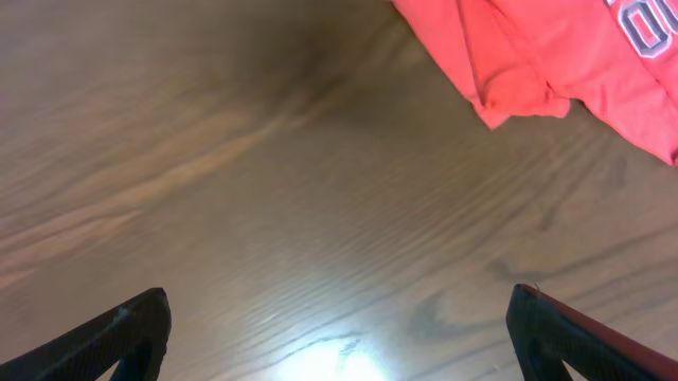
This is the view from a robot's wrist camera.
EE-frame delta to the fabric seen at column 528, row 53 = right 0.159 m, up 0.056 m, forward 0.236 m
